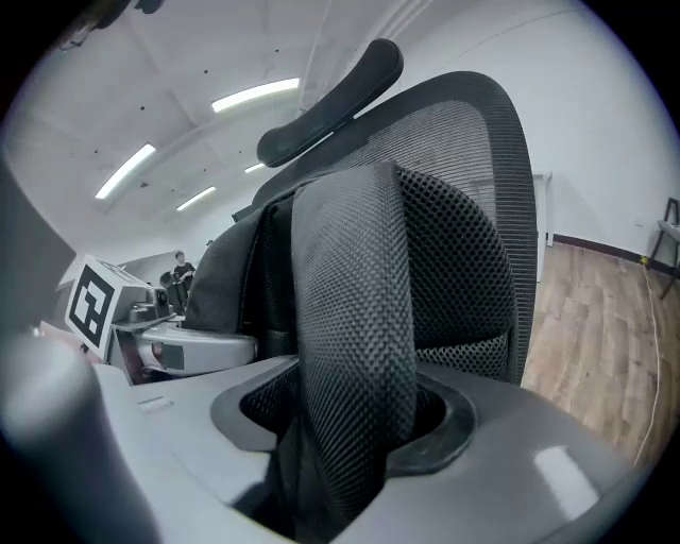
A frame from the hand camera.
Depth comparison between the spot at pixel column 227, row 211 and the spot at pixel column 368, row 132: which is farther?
Between the spot at pixel column 227, row 211 and the spot at pixel column 368, row 132, the one lying at greater depth is the spot at pixel column 227, row 211.

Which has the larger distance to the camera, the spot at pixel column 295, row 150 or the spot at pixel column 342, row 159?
Depth comparison of the spot at pixel column 295, row 150 and the spot at pixel column 342, row 159: the farther is the spot at pixel column 295, row 150.

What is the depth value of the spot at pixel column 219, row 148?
The distance from the camera to the spot at pixel column 219, row 148 is 2.71 m.

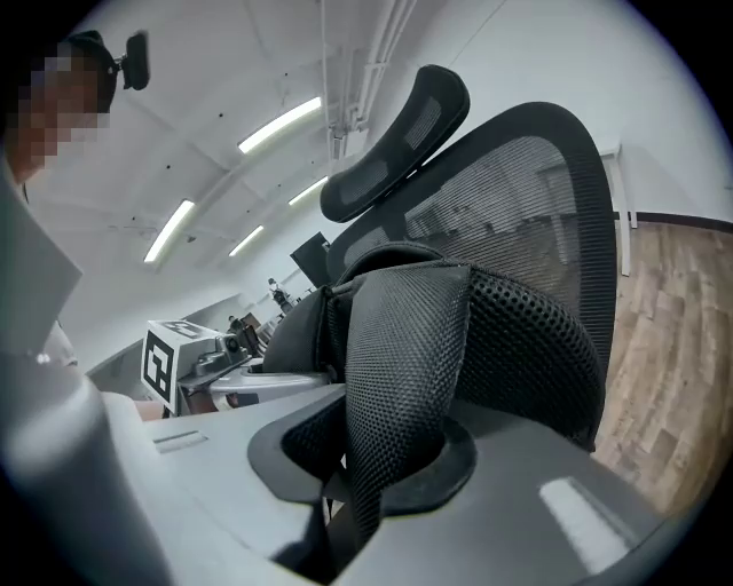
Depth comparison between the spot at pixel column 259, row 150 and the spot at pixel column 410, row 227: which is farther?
Between the spot at pixel column 259, row 150 and the spot at pixel column 410, row 227, the one lying at greater depth is the spot at pixel column 259, row 150.

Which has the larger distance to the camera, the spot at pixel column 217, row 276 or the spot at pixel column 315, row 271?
Depth comparison of the spot at pixel column 217, row 276 and the spot at pixel column 315, row 271: the farther is the spot at pixel column 217, row 276.

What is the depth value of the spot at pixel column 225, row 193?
The distance from the camera to the spot at pixel column 225, row 193 is 2.53 m.

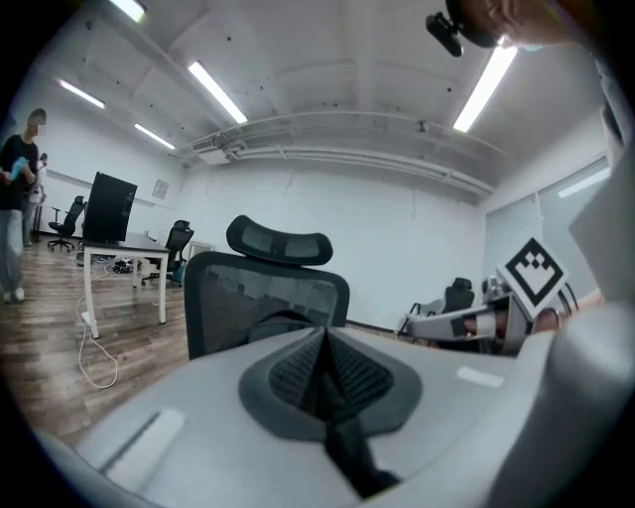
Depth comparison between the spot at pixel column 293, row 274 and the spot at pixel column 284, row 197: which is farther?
Between the spot at pixel column 293, row 274 and the spot at pixel column 284, row 197, the one lying at greater depth is the spot at pixel column 284, row 197.

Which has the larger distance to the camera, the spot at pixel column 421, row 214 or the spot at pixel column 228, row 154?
Depth comparison of the spot at pixel column 421, row 214 and the spot at pixel column 228, row 154: the farther is the spot at pixel column 228, row 154.

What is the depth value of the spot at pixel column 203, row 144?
The distance from the camera to the spot at pixel column 203, row 144 is 2.58 m.

